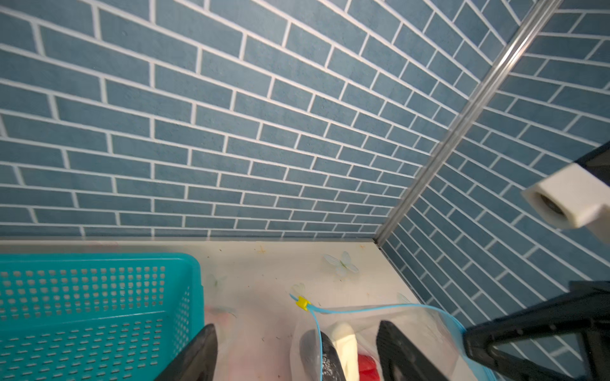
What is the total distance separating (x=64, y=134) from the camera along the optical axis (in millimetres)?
344

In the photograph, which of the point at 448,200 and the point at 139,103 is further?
the point at 448,200

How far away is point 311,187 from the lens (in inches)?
23.50

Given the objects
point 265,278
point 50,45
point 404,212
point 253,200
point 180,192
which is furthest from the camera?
point 404,212

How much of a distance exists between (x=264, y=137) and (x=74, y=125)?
1.016 ft

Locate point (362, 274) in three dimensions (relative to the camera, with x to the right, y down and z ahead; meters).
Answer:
(0.201, 0.191, 0.653)

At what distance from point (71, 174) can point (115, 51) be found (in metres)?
0.221

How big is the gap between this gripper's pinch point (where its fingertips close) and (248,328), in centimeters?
37.1

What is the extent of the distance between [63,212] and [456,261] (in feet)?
3.180

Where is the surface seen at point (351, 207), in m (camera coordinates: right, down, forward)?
(0.182, -0.001, 0.712)

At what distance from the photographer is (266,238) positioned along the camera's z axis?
634 millimetres

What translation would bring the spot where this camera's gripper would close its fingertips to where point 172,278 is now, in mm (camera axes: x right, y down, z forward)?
(-208, 60, 267)

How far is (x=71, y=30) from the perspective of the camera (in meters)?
0.285

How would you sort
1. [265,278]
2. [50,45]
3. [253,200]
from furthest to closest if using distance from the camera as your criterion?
[253,200], [265,278], [50,45]

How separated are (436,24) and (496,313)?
0.660 m

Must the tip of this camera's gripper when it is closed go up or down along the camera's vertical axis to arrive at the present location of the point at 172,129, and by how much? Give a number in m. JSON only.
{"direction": "up", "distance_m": 0.186}

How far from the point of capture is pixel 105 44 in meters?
0.302

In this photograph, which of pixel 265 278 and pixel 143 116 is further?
pixel 265 278

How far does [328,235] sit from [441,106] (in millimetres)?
488

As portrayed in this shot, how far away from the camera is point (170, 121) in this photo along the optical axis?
0.384 meters

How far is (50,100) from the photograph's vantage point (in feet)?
1.039

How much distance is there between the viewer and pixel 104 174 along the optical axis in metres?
0.399

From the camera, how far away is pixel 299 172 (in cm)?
55.1

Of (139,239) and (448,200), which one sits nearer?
(139,239)

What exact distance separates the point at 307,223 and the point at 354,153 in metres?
0.246

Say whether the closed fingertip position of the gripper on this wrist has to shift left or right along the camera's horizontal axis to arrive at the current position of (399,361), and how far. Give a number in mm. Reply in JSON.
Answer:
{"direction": "right", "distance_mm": 36}

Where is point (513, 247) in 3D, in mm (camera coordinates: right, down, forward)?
(541, 89, 532)
